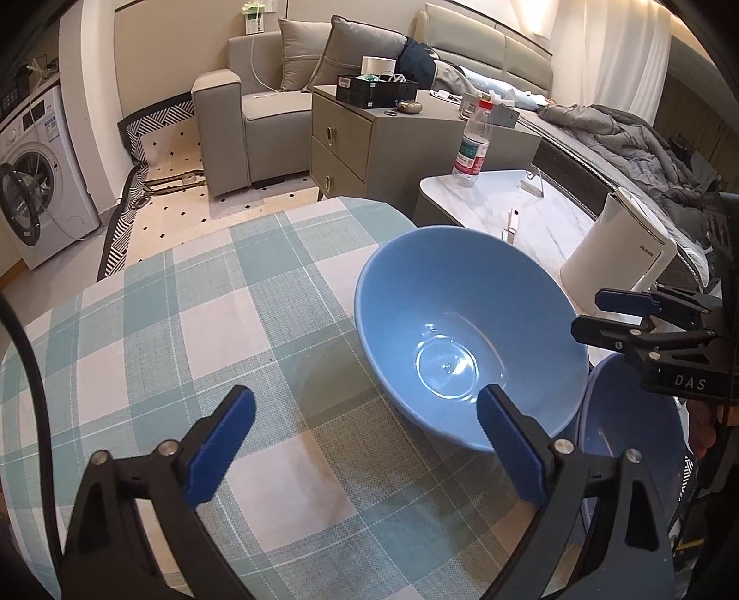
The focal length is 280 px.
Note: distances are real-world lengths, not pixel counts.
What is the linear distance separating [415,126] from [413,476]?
0.672 metres

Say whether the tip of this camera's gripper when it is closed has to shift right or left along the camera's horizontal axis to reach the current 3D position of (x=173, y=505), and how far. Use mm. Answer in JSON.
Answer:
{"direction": "left", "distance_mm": 44}

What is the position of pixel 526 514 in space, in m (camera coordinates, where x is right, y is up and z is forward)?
(0.132, -0.172, 0.159)

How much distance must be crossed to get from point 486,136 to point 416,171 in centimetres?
21.4

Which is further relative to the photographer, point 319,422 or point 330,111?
point 330,111

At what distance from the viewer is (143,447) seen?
0.155 m

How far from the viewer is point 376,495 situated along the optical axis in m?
0.169

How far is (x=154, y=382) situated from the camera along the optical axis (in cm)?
19.0

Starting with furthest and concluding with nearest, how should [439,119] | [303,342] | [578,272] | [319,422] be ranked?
[439,119] > [578,272] > [303,342] > [319,422]

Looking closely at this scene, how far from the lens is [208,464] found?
2.55 inches

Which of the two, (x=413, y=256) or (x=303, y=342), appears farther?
(x=303, y=342)

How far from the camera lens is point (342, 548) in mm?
142

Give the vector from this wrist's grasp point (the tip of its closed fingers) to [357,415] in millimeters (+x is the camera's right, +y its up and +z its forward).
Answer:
(-8, -48, 74)

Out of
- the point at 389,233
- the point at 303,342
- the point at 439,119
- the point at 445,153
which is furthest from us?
the point at 445,153

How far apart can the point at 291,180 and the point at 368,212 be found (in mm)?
1030

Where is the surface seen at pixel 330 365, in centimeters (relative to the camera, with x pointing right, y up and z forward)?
(-3.0, -4.8, 22.7)

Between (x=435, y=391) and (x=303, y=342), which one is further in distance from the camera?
(x=303, y=342)

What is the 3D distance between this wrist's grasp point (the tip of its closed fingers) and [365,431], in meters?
0.089

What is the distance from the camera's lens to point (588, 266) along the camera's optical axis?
39.7 cm

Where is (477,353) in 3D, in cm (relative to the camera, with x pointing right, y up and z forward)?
(9.7, -4.1, 23.5)

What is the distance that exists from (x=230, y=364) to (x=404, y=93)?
27.89 inches

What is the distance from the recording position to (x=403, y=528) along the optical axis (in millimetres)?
155

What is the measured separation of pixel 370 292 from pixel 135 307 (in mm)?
258

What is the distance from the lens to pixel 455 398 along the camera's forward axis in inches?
8.32

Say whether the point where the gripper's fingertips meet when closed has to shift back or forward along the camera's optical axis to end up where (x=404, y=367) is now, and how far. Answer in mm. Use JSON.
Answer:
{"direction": "forward", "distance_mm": 78}

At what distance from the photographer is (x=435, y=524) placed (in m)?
0.157

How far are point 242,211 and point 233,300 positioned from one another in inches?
37.38
